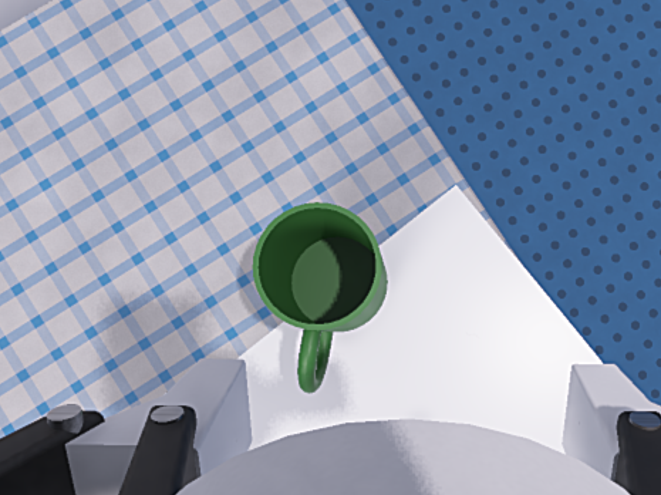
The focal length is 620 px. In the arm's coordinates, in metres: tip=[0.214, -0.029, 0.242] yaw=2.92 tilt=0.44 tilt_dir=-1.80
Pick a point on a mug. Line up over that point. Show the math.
Mug: pixel (319, 279)
Where the gripper would land: (407, 357)
Gap right in the image: about -0.061 m
Gap up in the image: about 0.051 m
Image right, in the arm's axes = (cos(yaw), sin(yaw)) = (cos(2.92), sin(2.92)) = (-0.976, 0.220)
Image up, in the arm's axes = (-sin(yaw), cos(yaw)) = (-0.220, -0.976)
Move = gap right * image right + gap up * image up = -0.061 * (-0.976, 0.220) + 0.051 * (-0.220, -0.976) = (0.048, -0.063) m
Goal = tip + move = (0.214, -0.029) + (0.048, -0.063) = (0.262, -0.092) m
Distance to move = sqrt(0.048^2 + (-0.063)^2) = 0.079 m
Lined up before the move (within 0.02 m)? 0.079 >= 0.02, so no
